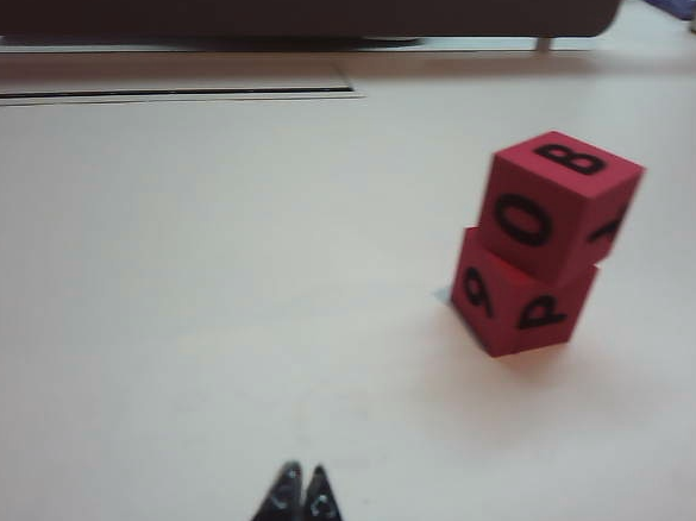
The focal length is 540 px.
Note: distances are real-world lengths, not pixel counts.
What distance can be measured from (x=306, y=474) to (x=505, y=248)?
14.3cm

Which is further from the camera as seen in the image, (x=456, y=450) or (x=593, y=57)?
(x=593, y=57)

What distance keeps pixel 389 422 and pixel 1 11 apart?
60.7 centimetres

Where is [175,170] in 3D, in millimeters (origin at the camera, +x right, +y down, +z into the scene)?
(-136, -71, 431)

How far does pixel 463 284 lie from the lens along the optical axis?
30.6 centimetres

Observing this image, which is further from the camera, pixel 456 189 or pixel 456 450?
pixel 456 189

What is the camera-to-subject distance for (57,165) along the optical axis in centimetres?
42.4

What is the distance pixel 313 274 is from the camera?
13.29 inches

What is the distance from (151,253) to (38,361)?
0.314 feet

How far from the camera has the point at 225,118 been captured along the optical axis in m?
0.518

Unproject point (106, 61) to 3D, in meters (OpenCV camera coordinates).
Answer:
(-0.271, -0.224, 0.619)

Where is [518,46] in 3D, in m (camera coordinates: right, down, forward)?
(0.247, -0.310, 0.788)

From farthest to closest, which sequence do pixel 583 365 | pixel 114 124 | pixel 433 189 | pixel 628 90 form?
1. pixel 628 90
2. pixel 114 124
3. pixel 433 189
4. pixel 583 365

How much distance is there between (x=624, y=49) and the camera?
816mm

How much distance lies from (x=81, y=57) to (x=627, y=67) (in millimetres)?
695

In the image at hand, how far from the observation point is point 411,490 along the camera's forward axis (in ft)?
0.735

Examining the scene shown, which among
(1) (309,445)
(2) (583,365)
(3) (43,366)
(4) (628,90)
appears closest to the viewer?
(1) (309,445)

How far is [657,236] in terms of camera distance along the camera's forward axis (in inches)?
15.65

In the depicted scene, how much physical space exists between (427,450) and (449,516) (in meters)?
0.031

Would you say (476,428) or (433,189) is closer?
(476,428)

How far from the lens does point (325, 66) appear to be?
0.660 meters

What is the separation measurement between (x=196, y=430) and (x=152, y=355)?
0.054 meters

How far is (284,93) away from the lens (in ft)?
1.908
